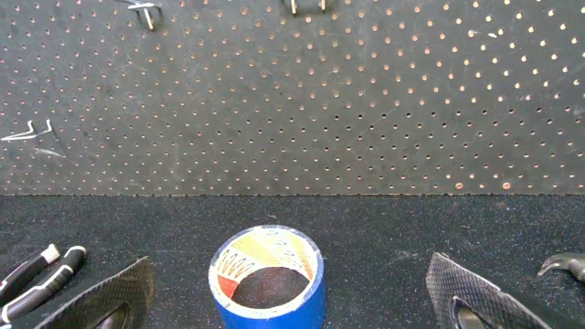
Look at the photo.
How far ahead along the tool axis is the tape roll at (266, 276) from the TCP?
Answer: 12.6 centimeters.
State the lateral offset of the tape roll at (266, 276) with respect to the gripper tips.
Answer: 2.6 centimeters to the left.
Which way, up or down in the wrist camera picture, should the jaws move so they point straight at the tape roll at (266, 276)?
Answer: Down.
